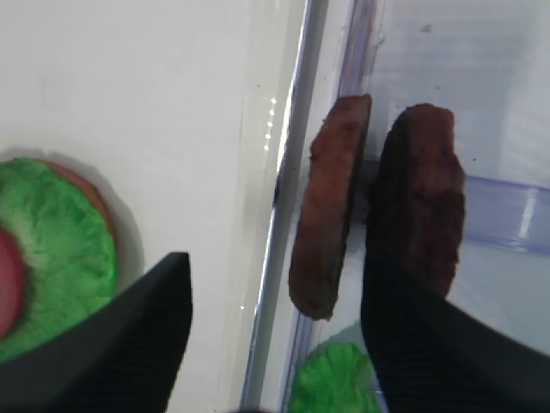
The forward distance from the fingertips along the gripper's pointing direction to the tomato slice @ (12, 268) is 7.9 cm.
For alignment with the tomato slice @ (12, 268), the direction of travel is left.
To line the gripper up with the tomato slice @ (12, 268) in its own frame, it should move 13.2 cm left and 4.5 cm down.
